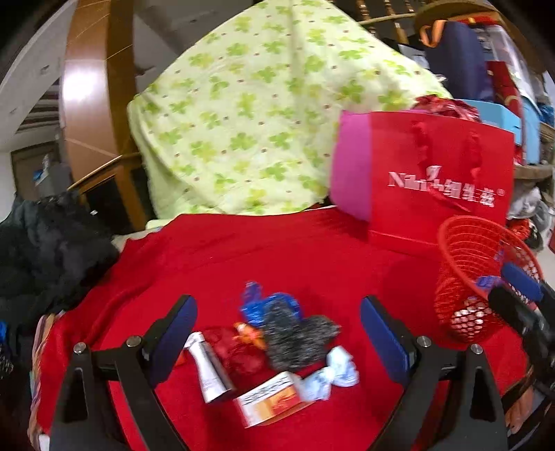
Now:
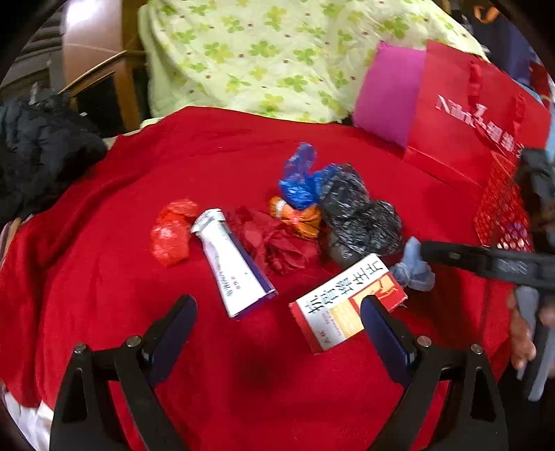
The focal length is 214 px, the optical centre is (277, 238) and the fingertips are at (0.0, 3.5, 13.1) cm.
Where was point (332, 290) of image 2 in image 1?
[258, 393]
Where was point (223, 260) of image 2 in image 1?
[202, 369]
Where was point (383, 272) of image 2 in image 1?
[288, 384]
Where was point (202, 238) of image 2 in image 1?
[190, 351]
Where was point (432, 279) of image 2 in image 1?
[354, 376]
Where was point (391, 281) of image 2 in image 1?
[293, 390]
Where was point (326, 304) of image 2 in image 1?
[253, 401]
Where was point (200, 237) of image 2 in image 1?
[189, 351]
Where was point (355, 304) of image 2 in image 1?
[270, 402]
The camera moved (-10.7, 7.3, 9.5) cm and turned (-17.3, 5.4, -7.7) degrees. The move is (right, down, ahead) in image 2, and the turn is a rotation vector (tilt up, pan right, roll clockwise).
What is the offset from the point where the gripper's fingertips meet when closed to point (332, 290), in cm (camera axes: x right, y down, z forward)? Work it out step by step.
Match in image 1: (258, 393)
Lens distortion: too large to triangulate
Estimated depth ≈ 15.6 cm
Right of the camera ≈ 4.2 cm
Down from the camera ≈ 4.0 cm
From the fingertips = (right, down, depth) − fingertips = (4.2, 4.0, 15.6) − (0.0, 3.5, 13.1) = (4.2, 0.5, 2.5) cm
Between the fingers? no
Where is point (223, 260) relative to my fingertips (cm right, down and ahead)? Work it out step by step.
Match in image 1: (202, 369)
Lens distortion: too large to triangulate
Estimated depth ≈ 20.1 cm
Right of the camera = (x − centre x) × depth ÷ focal length = (223 − 277) × 20.1 ÷ 214 = -5.1 cm
Down from the camera = (y − centre y) × depth ÷ focal length = (260 − 238) × 20.1 ÷ 214 = 2.1 cm
From the fingertips = (right, down, depth) − fingertips = (-5.1, 2.1, 20.1) − (0.0, 3.5, 13.1) = (-5.1, -1.4, 7.0) cm
Between the fingers? no
